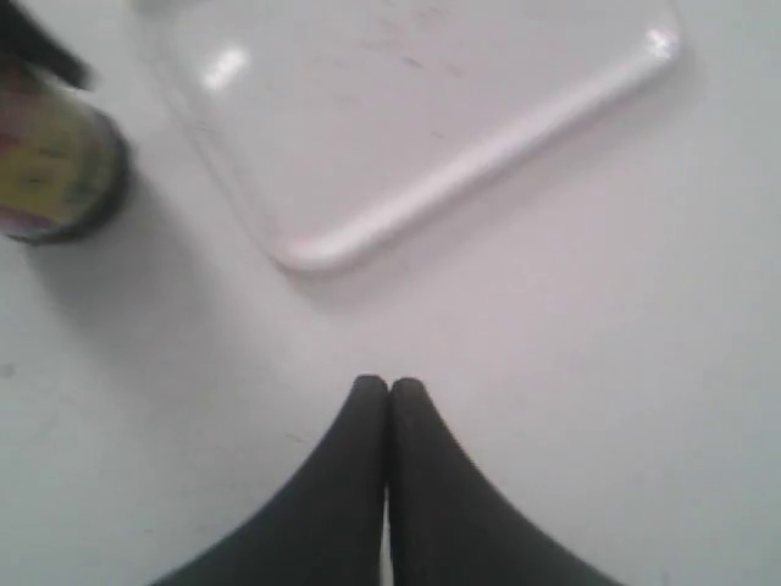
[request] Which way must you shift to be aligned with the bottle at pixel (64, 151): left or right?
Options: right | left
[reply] left
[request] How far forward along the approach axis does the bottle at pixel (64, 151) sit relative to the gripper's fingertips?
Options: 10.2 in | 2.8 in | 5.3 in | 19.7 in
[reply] 5.3 in
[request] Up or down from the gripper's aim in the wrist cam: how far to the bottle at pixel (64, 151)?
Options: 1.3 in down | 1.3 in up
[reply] 1.3 in up
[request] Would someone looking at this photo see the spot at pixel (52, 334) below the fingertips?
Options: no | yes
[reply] no
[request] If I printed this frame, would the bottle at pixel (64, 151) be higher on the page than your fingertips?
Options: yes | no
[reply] yes
